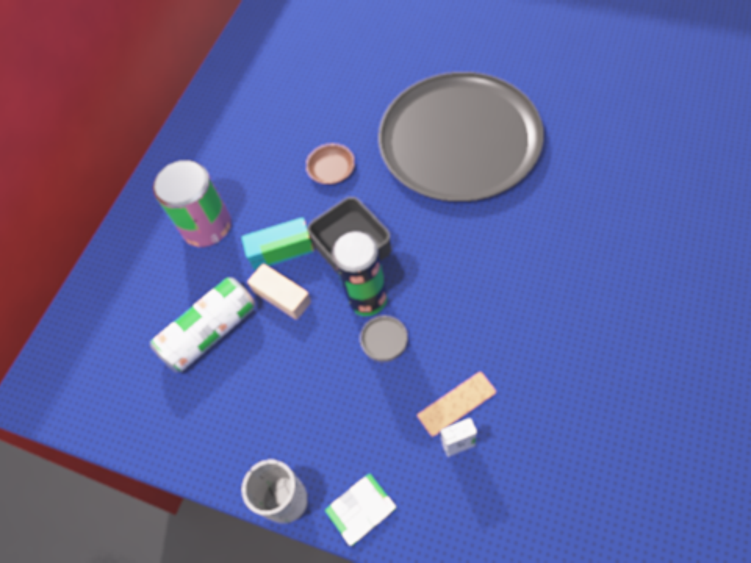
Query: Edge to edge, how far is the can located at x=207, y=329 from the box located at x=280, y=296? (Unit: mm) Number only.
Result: 13
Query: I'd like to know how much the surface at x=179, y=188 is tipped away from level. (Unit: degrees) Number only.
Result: 0
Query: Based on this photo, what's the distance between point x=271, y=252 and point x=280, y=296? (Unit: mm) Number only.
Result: 68
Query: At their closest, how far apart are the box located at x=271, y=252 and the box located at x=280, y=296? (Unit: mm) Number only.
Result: 13
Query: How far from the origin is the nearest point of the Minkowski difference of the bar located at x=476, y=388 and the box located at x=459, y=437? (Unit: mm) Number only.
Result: 14
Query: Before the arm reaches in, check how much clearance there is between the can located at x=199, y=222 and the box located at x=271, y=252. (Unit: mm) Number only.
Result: 44
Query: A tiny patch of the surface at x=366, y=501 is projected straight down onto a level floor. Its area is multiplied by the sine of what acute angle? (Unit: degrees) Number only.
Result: 90
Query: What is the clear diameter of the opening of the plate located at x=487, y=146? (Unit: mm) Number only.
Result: 237
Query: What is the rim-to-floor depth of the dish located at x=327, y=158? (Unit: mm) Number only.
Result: 11
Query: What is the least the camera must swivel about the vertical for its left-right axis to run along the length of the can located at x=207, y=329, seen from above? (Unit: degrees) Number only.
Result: 44
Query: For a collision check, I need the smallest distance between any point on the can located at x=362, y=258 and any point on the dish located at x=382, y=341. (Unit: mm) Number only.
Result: 9
